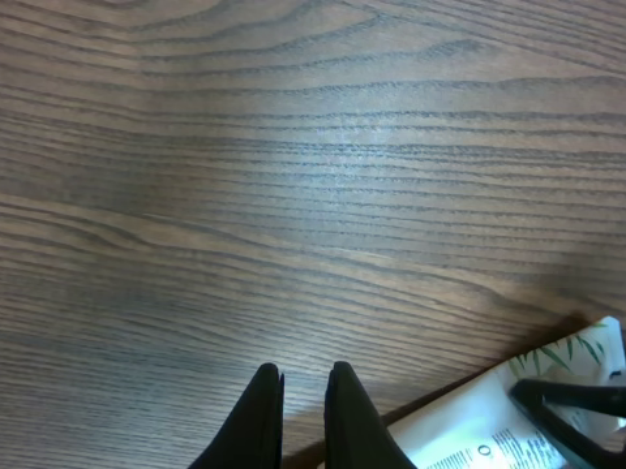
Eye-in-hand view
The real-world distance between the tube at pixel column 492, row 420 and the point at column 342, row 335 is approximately 10 cm.
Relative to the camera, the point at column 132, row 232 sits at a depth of 21 cm.
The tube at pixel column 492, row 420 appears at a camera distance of 24 cm.
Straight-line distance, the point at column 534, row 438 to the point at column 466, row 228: 12 cm.
